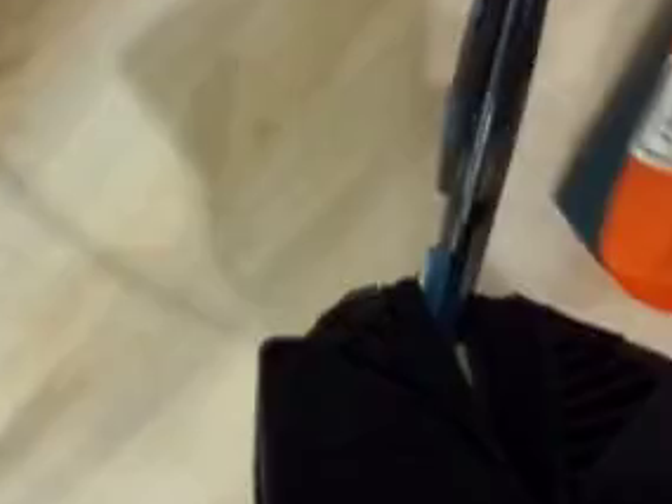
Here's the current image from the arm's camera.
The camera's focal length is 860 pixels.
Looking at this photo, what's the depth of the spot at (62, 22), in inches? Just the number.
12.9
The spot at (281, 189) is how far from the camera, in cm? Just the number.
35.4
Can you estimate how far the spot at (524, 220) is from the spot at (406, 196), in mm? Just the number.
50
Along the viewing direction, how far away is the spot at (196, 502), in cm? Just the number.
39.4
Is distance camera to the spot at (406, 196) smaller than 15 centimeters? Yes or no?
no
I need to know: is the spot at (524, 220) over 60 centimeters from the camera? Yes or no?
no
